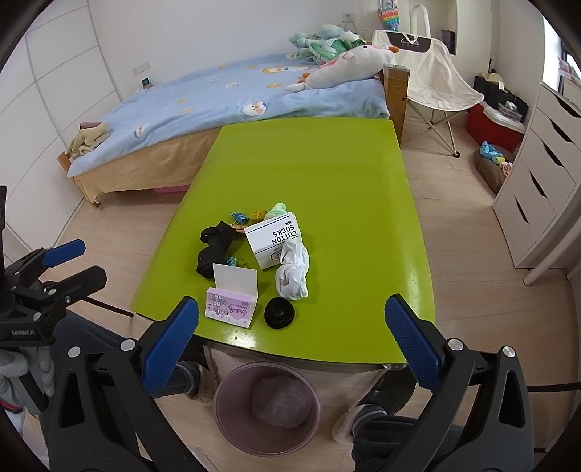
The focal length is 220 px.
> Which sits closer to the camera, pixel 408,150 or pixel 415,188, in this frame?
pixel 415,188
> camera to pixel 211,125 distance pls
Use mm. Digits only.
644
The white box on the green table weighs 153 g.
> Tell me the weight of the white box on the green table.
The white box weighs 153 g.
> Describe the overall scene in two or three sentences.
A bright green table holds a few small items, including a white box, a pinkish box, a crumpled white cloth and some dark objects, with a lined waste bin on the floor in front of it. Behind the table is a bed with a blue blanket and stuffed toys, with a folding chair and a white drawer unit to the right. Blue-tipped gripper parts are visible in the foreground.
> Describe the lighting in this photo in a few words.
Bright, fairly even indoor lighting.
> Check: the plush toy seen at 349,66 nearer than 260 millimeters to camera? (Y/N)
N.
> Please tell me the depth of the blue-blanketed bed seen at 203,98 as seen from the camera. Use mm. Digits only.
860
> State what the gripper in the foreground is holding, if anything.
Nothing; it appears empty.
